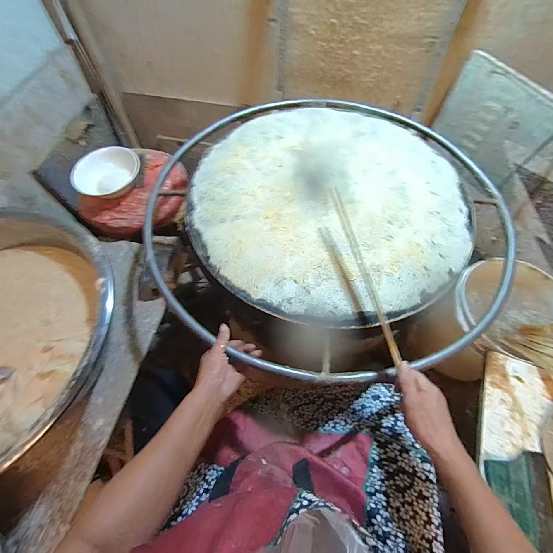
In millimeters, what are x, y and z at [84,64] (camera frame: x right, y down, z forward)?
(-652, -720, 988)

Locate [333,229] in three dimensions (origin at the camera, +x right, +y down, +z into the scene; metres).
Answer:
(0.122, -0.100, 0.621)

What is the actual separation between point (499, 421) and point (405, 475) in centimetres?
26.4

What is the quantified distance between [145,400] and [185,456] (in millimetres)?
366

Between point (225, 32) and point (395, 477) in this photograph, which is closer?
point (395, 477)

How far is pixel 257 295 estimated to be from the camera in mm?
559

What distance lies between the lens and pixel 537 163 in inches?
30.03

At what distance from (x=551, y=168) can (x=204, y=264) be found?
90.3 centimetres

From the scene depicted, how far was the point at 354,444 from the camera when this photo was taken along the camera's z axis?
0.542 meters

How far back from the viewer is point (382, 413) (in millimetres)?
550

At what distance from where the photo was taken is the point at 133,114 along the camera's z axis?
1153 mm

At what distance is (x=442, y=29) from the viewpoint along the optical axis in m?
0.735

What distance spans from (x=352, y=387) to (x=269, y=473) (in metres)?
0.264

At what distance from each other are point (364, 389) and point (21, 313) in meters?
0.805

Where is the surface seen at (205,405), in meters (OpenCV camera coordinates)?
(-0.103, 0.188, 0.430)

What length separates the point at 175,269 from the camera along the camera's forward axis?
781mm

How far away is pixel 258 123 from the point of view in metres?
0.810

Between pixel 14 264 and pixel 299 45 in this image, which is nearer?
pixel 14 264

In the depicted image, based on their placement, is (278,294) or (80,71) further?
(80,71)

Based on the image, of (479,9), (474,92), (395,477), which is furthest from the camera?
(474,92)

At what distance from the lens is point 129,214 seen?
0.838 metres

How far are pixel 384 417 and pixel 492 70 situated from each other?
92.4 centimetres

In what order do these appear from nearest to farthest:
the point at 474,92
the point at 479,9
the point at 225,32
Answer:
the point at 479,9
the point at 474,92
the point at 225,32
